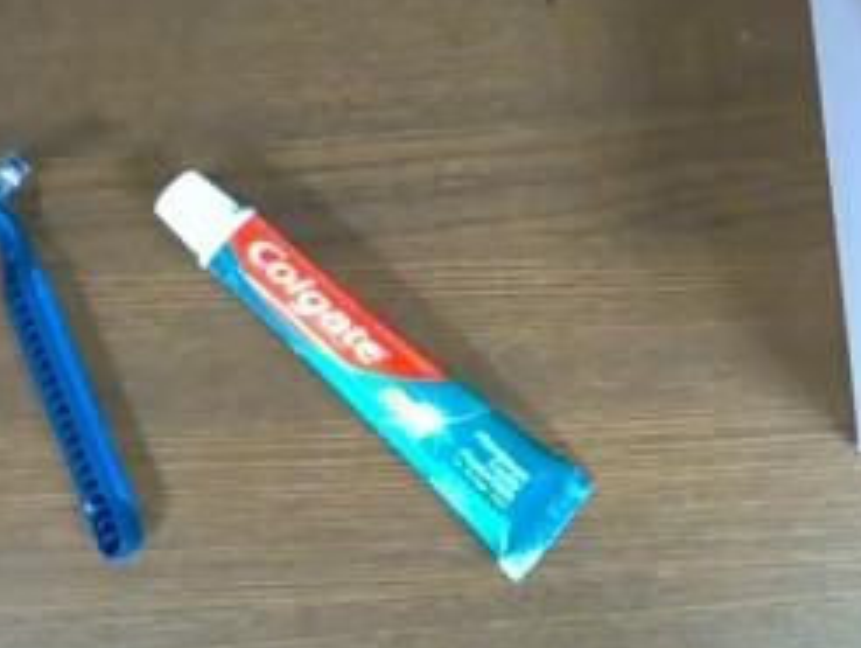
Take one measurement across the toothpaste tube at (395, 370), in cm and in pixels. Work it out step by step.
Physical span ≈ 14.1 cm
Endpoints: (199, 172), (556, 533)
Apparent span = √((556 − 199)² + (533 − 172)²) = 508 px
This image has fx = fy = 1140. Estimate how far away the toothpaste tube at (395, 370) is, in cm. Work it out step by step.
Distance from the camera = focal length × physical span / apparent span = 1140 × 14.1 / 508 = 31.6 cm
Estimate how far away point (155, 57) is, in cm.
34.0
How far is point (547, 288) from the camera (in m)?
0.335
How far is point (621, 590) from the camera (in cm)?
32.3
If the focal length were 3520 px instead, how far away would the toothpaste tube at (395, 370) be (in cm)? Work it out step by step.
Distance from the camera = focal length × physical span / apparent span = 3520 × 14.1 / 508 = 97.7 cm
